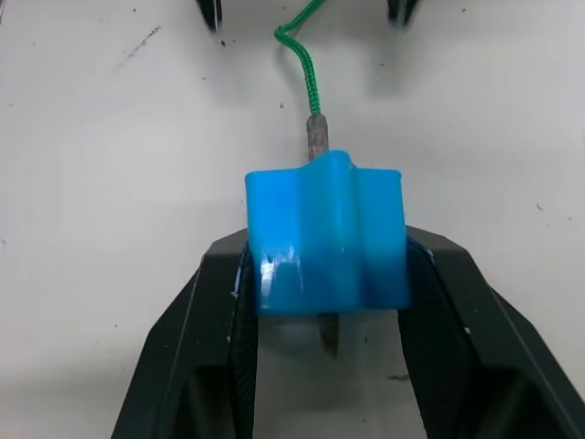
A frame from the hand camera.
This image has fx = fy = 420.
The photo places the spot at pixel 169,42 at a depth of 12.1 cm.
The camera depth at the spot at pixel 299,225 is 8.2 cm.
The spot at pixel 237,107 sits 11.4 cm from the camera.
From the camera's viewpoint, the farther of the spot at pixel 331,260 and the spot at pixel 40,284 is the spot at pixel 40,284.
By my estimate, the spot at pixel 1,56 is 11.5 cm from the camera.
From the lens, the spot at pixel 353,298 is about 7.4 cm away.
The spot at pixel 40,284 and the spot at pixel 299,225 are 6.3 cm apart.
